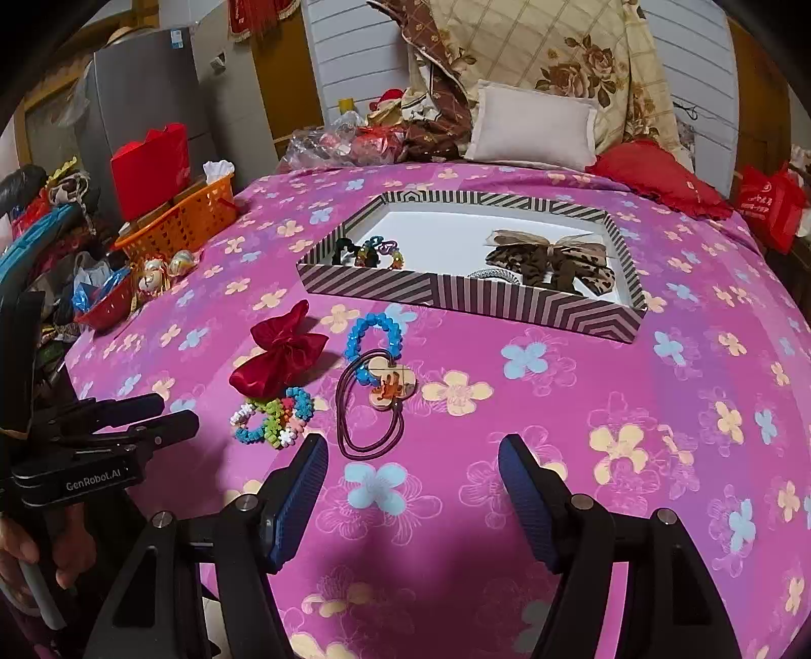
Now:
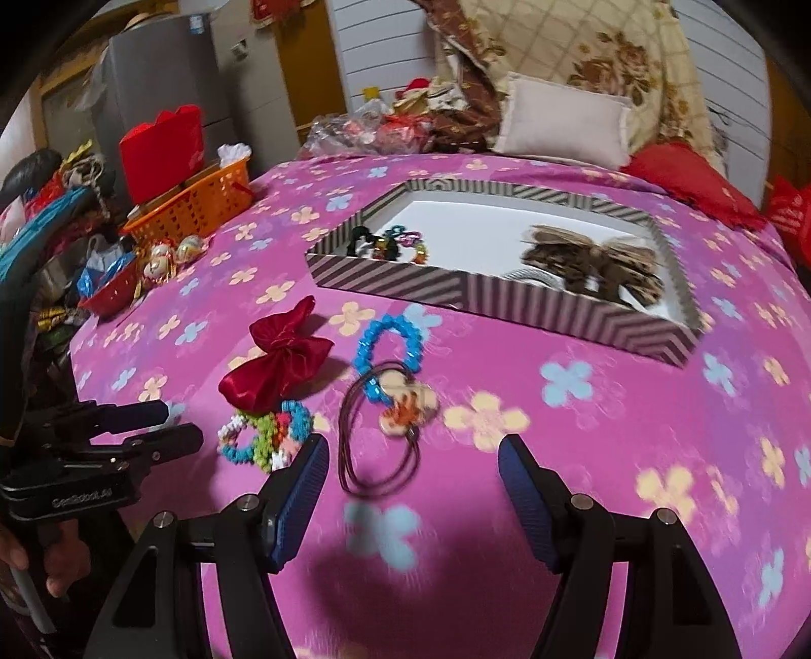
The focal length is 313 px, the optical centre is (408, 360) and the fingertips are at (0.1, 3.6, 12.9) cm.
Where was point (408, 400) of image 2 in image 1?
[391, 379]
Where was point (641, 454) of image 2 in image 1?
[594, 415]
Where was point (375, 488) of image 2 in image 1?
[369, 451]
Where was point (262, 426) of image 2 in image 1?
[271, 409]
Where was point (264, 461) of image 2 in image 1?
[275, 437]
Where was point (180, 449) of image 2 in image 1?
[180, 434]
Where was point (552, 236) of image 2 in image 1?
[511, 239]
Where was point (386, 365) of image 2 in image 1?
[372, 353]
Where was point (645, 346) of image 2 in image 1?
[594, 326]
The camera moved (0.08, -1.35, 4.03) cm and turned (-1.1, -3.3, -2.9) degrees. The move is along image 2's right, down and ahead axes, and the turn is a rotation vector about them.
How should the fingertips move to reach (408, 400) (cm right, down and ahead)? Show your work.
In image 1: (391, 379)
Lens distortion: small
Corrected for the turn = (391, 379) rotated by (1.1, 3.3, 2.9) degrees = (408, 373)
Shift in y = 373 - 400 = -27 px
Pixels from centre = 373 - 360 = 13 px
Depth = (focal length * move down - pixels from centre * move ahead) / shift = (313 * (-1.35) - 13 * 4.03) / (-27) = (-422.55 - 52.39) / (-27) = -474.94 / (-27) = 17.6 cm
Right of the camera = (x - centre x) * depth / focal length = (408 - 408) * 17.6 / 313 = 0.0 cm
Down from the camera = (y - centre y) * depth / focal length = (400 - 360) * 17.6 / 313 = 2.2 cm
Offset = (right, down, depth) - fingertips = (0.0, 2.2, 17.6) - (0.1, 3.6, 12.9) = (-0.1, -1.4, 4.7) cm
Between the fingers? no
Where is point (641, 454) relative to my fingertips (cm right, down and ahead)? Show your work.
In image 1: (594, 415)
Lens distortion: too large to triangulate
Depth ~ 13.5 cm
Right of the camera ~ 13.3 cm
Down from the camera ~ 5.4 cm
Offset = (right, down, depth) - fingertips = (13.3, 5.4, 13.5) - (0.1, 3.6, 12.9) = (13.2, 1.8, 0.6) cm
Between the fingers? no
